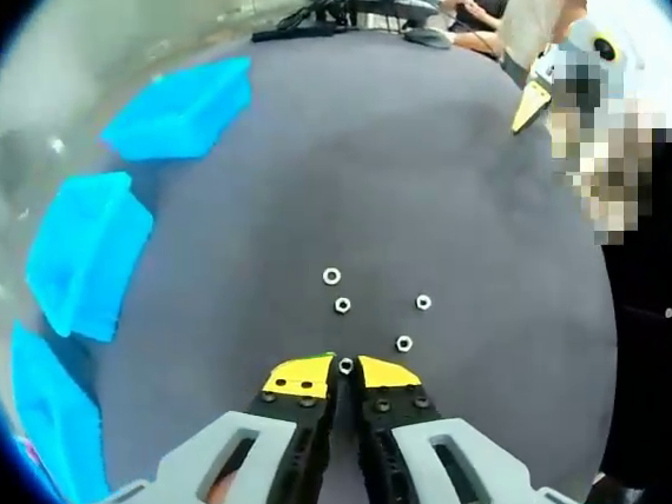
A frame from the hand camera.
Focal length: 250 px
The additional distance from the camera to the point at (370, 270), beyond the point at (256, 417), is 8.5 centimetres.
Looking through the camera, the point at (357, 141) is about 19.4 centimetres away.
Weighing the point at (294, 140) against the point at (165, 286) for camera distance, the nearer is the point at (165, 286).
